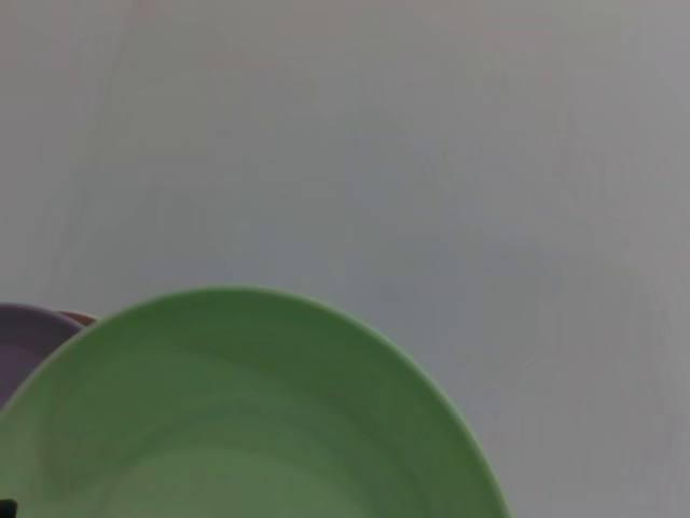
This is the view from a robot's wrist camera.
The estimated depth of the spot at pixel (116, 239) from the camera is 22.6in.
The spot at pixel (624, 444) and the spot at pixel (187, 166) differ in depth, and the closer of them is the spot at pixel (624, 444).
The distance between the lens and the spot at pixel (416, 49) is 21.9in.
In this image, the depth of the spot at pixel (475, 318) is roughly 20.5in.
The distance from the camera to the spot at pixel (637, 217) is 20.1in.
The camera sees the spot at pixel (537, 247) at a depth of 20.5in.
